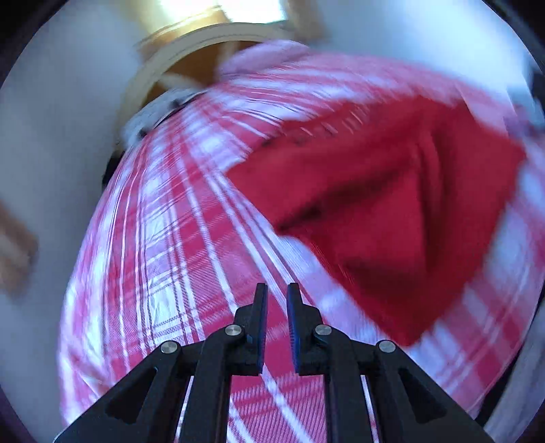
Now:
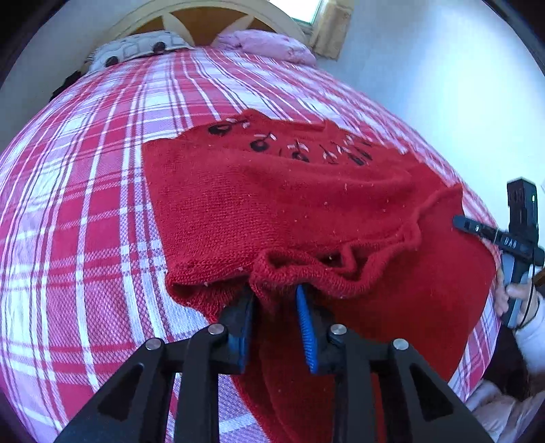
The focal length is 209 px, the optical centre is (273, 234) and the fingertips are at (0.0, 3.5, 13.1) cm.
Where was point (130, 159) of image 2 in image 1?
[217, 184]
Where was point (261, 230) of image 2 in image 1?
[319, 181]
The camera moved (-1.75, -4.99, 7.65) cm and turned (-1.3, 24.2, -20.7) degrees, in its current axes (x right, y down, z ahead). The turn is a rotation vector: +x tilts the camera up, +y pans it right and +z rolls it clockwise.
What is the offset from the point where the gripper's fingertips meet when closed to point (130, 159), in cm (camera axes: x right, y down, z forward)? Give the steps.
Match in image 1: (217, 184)
Lens distortion: too large to triangulate
Estimated depth ≈ 16.7 cm
Right of the camera ≈ -14.7 cm
Down from the camera ≈ -7.6 cm
Offset = (right, down, depth) − fingertips = (-14.7, -7.6, 16.7) − (0.0, 3.5, 13.1) = (-14.7, -11.1, 3.6) cm
Would closing now pinch that exact spot? no
